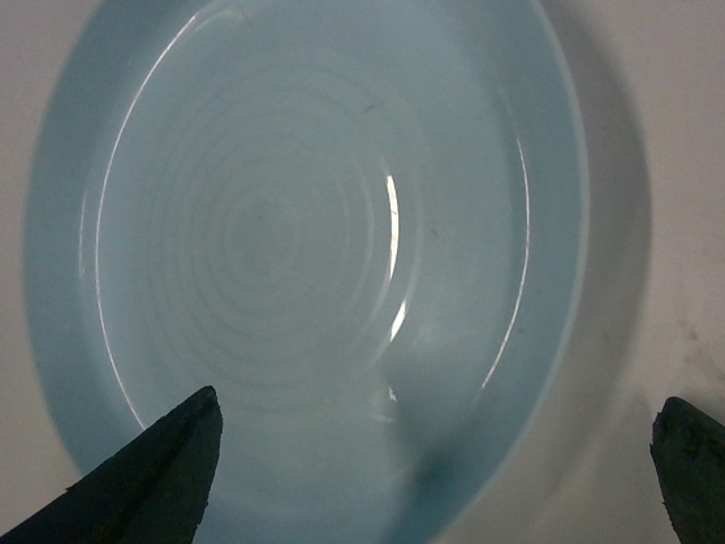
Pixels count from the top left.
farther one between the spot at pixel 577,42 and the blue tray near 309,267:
The blue tray near 309,267.
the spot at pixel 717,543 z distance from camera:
7.8 centimeters.
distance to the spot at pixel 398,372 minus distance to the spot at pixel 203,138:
-4.4 centimeters.
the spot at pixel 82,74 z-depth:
19.2 centimeters.
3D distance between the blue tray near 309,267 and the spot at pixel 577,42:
8.6 centimeters.
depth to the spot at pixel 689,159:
10.5 centimeters.
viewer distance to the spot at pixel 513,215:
12.0 centimeters.
